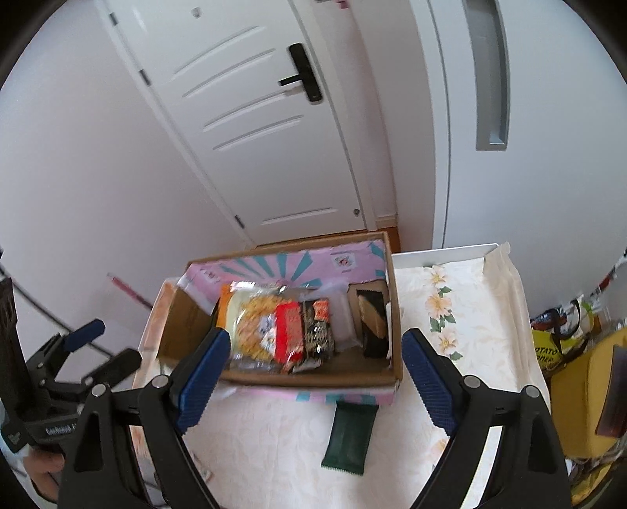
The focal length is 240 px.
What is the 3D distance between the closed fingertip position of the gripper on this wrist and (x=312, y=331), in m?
0.16

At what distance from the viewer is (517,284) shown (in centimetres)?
22.0

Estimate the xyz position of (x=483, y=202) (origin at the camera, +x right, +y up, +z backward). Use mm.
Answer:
(236, 90, -265)

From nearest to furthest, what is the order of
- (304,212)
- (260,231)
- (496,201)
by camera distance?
1. (496,201)
2. (304,212)
3. (260,231)

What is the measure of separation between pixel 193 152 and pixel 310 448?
1324 mm

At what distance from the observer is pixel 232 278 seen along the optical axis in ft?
1.26

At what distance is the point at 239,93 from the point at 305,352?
1054 mm

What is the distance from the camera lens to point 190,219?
3.719 feet

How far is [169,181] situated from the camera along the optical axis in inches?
38.63

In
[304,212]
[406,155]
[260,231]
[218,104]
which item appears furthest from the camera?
[260,231]

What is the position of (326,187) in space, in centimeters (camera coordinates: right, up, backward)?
(6.5, 41.7, -121.0)

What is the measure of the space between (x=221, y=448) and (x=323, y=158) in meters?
1.14

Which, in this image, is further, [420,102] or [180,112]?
[180,112]

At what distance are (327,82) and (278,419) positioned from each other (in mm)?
1060

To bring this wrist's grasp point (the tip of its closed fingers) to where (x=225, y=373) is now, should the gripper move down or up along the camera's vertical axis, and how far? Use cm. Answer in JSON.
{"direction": "down", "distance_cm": 7.9}

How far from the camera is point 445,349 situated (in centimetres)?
26.3

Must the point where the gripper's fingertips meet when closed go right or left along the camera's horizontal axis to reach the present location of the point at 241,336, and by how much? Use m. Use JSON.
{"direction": "left", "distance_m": 0.097}

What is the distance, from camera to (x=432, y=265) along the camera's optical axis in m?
0.33

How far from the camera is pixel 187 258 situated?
110.6 centimetres

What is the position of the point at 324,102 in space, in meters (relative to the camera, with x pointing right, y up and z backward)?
(0.044, 0.685, -0.832)

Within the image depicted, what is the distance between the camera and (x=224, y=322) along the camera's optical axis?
0.33m

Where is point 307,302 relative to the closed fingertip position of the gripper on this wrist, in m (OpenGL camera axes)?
(-0.009, -0.009, -0.176)

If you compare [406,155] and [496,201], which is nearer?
[496,201]

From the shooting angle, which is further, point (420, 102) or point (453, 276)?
point (453, 276)

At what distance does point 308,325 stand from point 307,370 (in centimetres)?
5.9

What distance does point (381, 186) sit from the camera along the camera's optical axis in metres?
1.17

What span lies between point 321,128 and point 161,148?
31.12 inches
